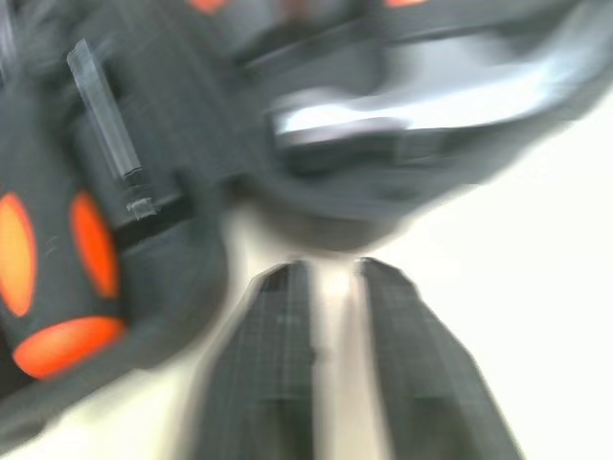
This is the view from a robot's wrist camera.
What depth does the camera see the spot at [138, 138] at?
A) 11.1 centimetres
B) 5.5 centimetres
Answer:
A) 11.1 centimetres
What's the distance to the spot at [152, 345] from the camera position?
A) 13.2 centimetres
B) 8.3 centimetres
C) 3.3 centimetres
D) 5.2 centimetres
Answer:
B) 8.3 centimetres
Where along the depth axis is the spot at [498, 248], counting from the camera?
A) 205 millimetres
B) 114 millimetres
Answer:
B) 114 millimetres
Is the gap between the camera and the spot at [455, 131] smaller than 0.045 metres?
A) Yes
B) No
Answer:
B) No
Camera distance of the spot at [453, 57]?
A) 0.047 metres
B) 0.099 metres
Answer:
B) 0.099 metres
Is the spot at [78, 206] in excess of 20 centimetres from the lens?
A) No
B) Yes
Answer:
A) No
